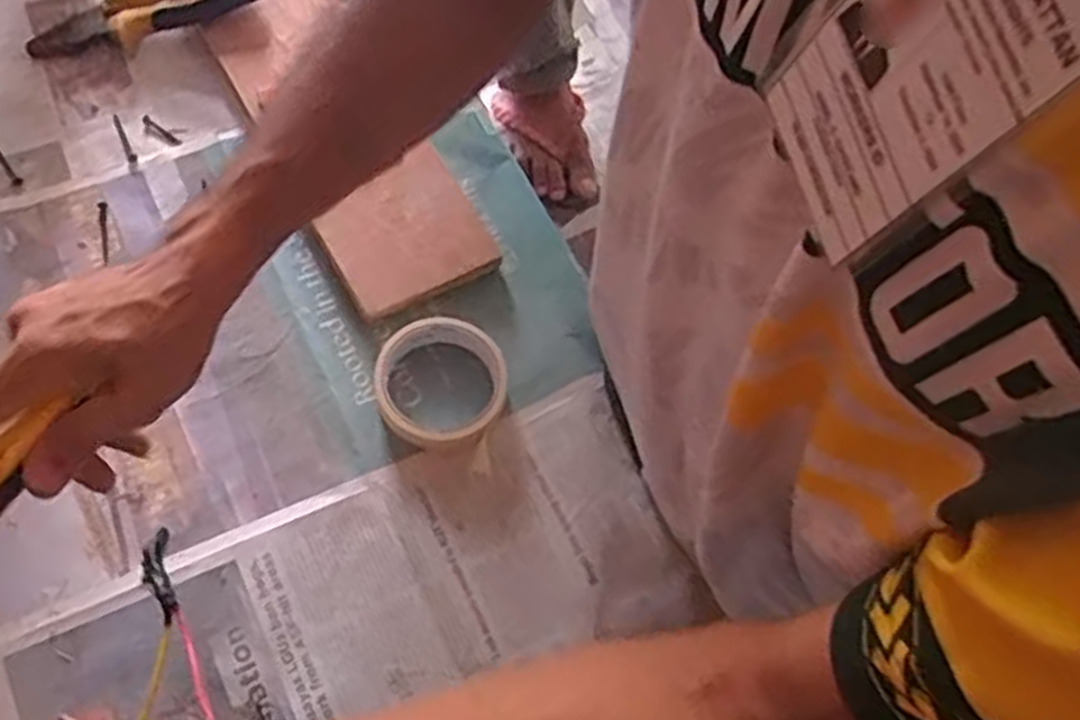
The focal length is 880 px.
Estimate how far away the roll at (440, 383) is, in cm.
61.4
